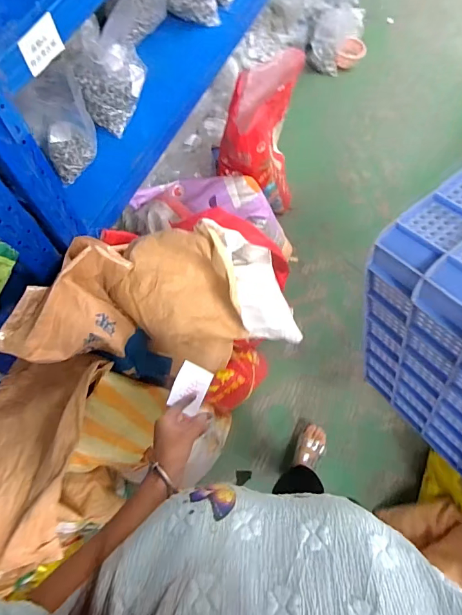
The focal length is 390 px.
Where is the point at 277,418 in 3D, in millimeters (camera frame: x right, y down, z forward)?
(168, 403, 1426)

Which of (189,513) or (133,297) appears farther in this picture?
(133,297)

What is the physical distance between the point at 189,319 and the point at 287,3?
1758 millimetres

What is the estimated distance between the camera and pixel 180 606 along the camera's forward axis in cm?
22.5

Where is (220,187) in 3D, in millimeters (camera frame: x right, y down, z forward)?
(-35, -416, 1363)

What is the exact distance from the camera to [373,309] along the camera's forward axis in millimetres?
645

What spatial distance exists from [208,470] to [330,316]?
705mm

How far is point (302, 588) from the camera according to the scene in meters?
0.24

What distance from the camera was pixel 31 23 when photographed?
599 mm

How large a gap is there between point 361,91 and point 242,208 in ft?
3.90

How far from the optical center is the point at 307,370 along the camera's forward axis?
148.1cm

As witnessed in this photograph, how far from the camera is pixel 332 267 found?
162.1 centimetres

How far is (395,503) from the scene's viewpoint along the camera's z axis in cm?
134.9

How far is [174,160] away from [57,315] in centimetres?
91.1

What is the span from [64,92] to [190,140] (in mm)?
596

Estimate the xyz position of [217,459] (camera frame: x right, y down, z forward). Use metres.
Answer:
(-0.046, 0.510, 1.310)

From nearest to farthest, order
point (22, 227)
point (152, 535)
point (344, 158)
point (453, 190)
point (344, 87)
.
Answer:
point (152, 535) → point (453, 190) → point (22, 227) → point (344, 158) → point (344, 87)

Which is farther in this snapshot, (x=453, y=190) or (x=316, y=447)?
(x=316, y=447)

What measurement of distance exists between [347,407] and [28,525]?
42.42 inches

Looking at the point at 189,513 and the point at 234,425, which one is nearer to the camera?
the point at 189,513

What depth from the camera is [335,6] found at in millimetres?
1955

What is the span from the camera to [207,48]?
131.5 cm

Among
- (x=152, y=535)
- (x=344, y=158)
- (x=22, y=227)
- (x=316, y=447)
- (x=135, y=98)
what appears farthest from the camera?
(x=344, y=158)
